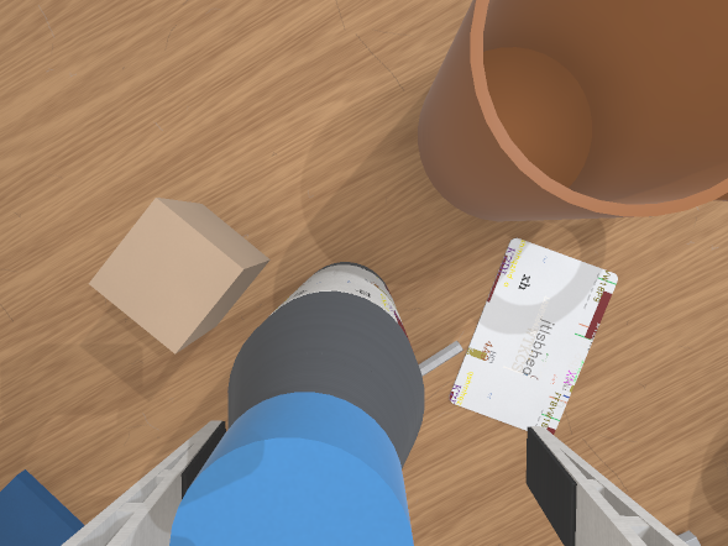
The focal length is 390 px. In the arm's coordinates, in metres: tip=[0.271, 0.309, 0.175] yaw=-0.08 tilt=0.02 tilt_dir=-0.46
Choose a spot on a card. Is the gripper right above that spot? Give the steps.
Card: at (533, 336)
Spot straight below the gripper: (369, 361)
Error right in the picture ≈ 0.079 m
Error up in the picture ≈ 0.013 m
Picture right, in the arm's axes = (cos(yaw), sin(yaw)) = (cos(-0.08), sin(-0.08)) = (0.997, -0.080)
Picture up, in the arm's axes = (-sin(yaw), cos(yaw)) = (0.080, 0.997)
Move = error right × picture right + error up × picture up = 0.079 × (0.997, -0.080) + 0.013 × (0.080, 0.997) = (0.080, 0.007) m
New position = tip + move = (0.271, 0.309) + (0.080, 0.007) = (0.351, 0.316) m
Length of the move = √(0.080² + 0.007²) = 0.080 m
Lined up (within 0.02 m)? 0.080 ≥ 0.02, so no
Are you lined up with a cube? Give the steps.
Cube: at (178, 271)
Spot straight below the gripper: (369, 361)
Error right in the picture ≈ -0.072 m
Error up in the picture ≈ 0.050 m
Picture right, in the arm's axes = (cos(yaw), sin(yaw)) = (cos(-0.08), sin(-0.08)) = (0.997, -0.080)
Picture up, in the arm's axes = (-sin(yaw), cos(yaw)) = (0.080, 0.997)
Move = error right × picture right + error up × picture up = -0.072 × (0.997, -0.080) + 0.050 × (0.080, 0.997) = (-0.068, 0.056) m
New position = tip + move = (0.271, 0.309) + (-0.068, 0.056) = (0.203, 0.365) m
Length of the move = √((-0.068)² + 0.056²) = 0.088 m
Lined up (within 0.02 m)? 0.088 ≥ 0.02, so no
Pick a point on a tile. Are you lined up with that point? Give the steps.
Tile: at (21, 518)
Spot straight below the gripper: (369, 361)
Error right in the picture ≈ -0.173 m
Error up in the picture ≈ -0.077 m
Picture right, in the arm's axes = (cos(yaw), sin(yaw)) = (cos(-0.08), sin(-0.08)) = (0.997, -0.080)
Picture up, in the arm's axes = (-sin(yaw), cos(yaw)) = (0.080, 0.997)
Move = error right × picture right + error up × picture up = -0.173 × (0.997, -0.080) + (-0.077) × (0.080, 0.997) = (-0.179, -0.063) m
New position = tip + move = (0.271, 0.309) + (-0.179, -0.063) = (0.092, 0.246) m
Length of the move = √((-0.179)² + (-0.063)²) = 0.190 m
Lined up (within 0.02 m)? 0.190 ≥ 0.02, so no
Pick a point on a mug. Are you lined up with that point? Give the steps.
Mug: at (595, 88)
Spot straight below the gripper: (369, 361)
Error right in the picture ≈ 0.098 m
Error up in the picture ≈ 0.125 m
Picture right, in the arm's axes = (cos(yaw), sin(yaw)) = (cos(-0.08), sin(-0.08)) = (0.997, -0.080)
Picture up, in the arm's axes = (-sin(yaw), cos(yaw)) = (0.080, 0.997)
Move = error right × picture right + error up × picture up = 0.098 × (0.997, -0.080) + 0.125 × (0.080, 0.997) = (0.108, 0.117) m
New position = tip + move = (0.271, 0.309) + (0.108, 0.117) = (0.379, 0.426) m
Length of the move = √(0.108² + 0.117²) = 0.159 m
Lined up (within 0.02 m)? 0.159 ≥ 0.02, so no
